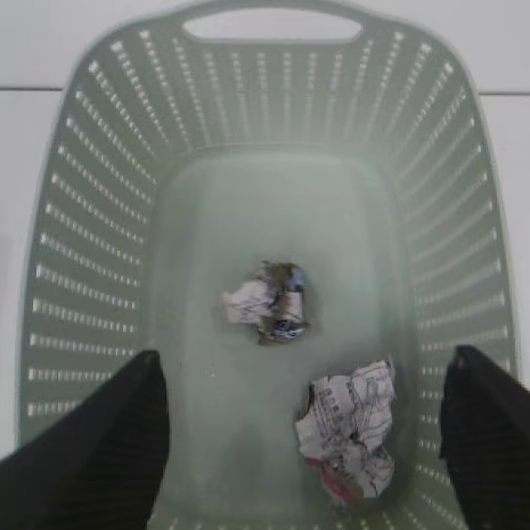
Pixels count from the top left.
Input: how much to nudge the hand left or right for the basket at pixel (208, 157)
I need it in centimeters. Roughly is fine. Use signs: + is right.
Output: -4
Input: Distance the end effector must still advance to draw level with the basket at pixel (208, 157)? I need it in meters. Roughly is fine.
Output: 0.18
